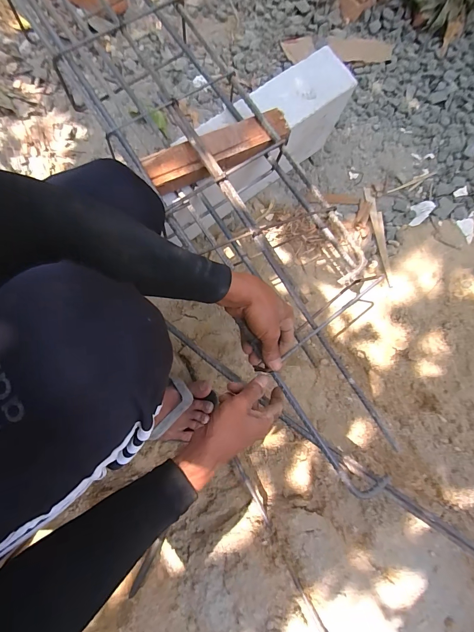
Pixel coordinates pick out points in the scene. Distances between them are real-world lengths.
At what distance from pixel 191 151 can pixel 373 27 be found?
72.6 cm

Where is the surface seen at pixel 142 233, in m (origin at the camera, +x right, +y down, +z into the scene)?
(-0.096, -0.084, 0.323)

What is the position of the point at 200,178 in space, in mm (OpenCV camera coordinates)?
(-61, -230, 537)

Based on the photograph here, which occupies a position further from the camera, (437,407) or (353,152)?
(353,152)

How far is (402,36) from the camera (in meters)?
0.838

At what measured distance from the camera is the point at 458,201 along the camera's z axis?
74.0 centimetres

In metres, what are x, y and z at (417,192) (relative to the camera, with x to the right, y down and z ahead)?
(0.423, -0.289, 0.751)

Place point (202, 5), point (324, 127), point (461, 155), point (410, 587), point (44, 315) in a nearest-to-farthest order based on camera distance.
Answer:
1. point (44, 315)
2. point (410, 587)
3. point (324, 127)
4. point (461, 155)
5. point (202, 5)

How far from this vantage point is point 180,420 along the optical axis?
0.610 meters

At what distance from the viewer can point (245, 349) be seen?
0.469m

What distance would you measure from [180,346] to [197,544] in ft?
1.153

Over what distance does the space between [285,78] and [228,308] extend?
0.465 meters

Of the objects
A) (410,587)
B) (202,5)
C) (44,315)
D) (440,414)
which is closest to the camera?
(44,315)

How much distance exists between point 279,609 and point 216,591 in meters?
0.098

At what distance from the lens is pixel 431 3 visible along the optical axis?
2.575 ft

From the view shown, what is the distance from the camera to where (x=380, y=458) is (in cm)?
57.1

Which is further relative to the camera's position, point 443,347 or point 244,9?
point 244,9

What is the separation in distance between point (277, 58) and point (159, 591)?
46.28 inches

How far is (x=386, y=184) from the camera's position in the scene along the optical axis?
2.487ft

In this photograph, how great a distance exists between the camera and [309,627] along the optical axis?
0.458 m

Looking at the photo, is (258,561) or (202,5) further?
(202,5)

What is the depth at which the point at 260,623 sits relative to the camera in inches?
17.84

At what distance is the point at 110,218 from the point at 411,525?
595 millimetres
